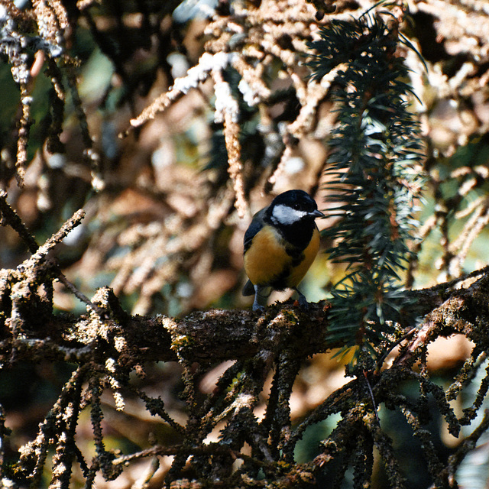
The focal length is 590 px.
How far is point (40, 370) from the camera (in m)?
0.479
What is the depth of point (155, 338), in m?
0.323
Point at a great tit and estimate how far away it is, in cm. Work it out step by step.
Pixel: (281, 247)
Edge pixels: (257, 309), (301, 190)
Size in the image = √((301 - 257)² + (309 - 190)²) = 127 px
Physical size ≈ 9.7 cm
Depth = focal length · physical size / size in the image = 590 · 9.7 / 127 = 45.1 cm
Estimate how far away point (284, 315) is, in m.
0.334
